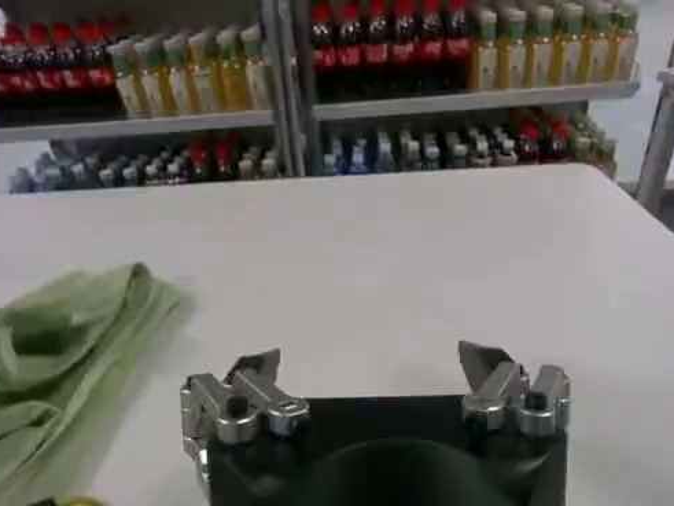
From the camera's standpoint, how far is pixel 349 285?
39.7 centimetres

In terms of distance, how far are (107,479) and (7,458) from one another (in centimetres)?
7.0

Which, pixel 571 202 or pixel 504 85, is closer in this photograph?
pixel 571 202

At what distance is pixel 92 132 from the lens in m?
1.33

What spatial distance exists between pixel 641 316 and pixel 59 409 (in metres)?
0.41

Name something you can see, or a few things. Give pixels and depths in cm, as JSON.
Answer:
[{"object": "shirt", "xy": [21, 351], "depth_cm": 35.5}]

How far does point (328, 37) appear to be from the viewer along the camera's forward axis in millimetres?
1214

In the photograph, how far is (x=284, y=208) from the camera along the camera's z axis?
1.800 ft

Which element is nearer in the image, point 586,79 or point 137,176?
point 586,79

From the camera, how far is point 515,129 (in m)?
1.35

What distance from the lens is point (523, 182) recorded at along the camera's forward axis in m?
0.55

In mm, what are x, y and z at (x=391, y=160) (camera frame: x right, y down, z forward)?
(161, -269, 1325)

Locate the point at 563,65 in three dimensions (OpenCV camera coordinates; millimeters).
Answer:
(607, -502, 1189)

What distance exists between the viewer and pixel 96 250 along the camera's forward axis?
1.634 feet

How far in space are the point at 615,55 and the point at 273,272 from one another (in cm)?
121.5

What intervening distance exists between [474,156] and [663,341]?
1071mm

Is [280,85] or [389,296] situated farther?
[280,85]

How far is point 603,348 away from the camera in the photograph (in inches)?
11.82
